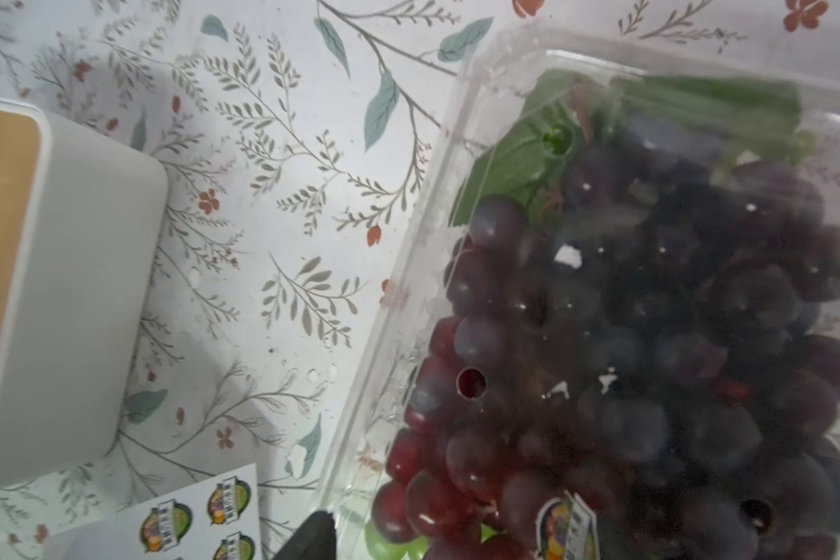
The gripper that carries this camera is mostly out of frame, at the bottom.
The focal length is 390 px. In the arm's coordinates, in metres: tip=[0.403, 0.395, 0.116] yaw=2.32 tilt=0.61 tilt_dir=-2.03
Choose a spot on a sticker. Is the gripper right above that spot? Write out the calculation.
Sticker: at (567, 544)
Where the gripper would land: (482, 500)
Error right in the picture ≈ 0.024 m
Error up in the picture ≈ -0.006 m
Picture right, in the arm's axes = (cos(yaw), sin(yaw)) = (cos(2.32), sin(2.32)) = (-0.681, 0.732)
Picture up, in the arm's axes = (-sin(yaw), cos(yaw)) = (-0.732, -0.681)
Move = error right · picture right + error up · picture up = 0.024 · (-0.681, 0.732) + (-0.006) · (-0.732, -0.681) = (-0.012, 0.022) m
Goal = tip + move = (0.403, 0.395) + (-0.012, 0.022) = (0.391, 0.417) m
Length of the move = √((-0.012)² + 0.022²) = 0.025 m
Lined up (within 0.02 m)? 0.025 ≥ 0.02, so no
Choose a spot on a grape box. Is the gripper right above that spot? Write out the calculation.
Grape box: at (694, 334)
Where the gripper would land: (482, 500)
Error right in the picture ≈ 0.057 m
Error up in the picture ≈ 0.047 m
Picture right, in the arm's axes = (cos(yaw), sin(yaw)) = (cos(2.32), sin(2.32)) = (-0.681, 0.732)
Picture up, in the arm's axes = (-sin(yaw), cos(yaw)) = (-0.732, -0.681)
Move = error right · picture right + error up · picture up = 0.057 · (-0.681, 0.732) + 0.047 · (-0.732, -0.681) = (-0.073, 0.010) m
Goal = tip + move = (0.403, 0.395) + (-0.073, 0.010) = (0.330, 0.405) m
Length of the move = √((-0.073)² + 0.010²) = 0.074 m
Lined up (within 0.02 m)? 0.074 ≥ 0.02, so no
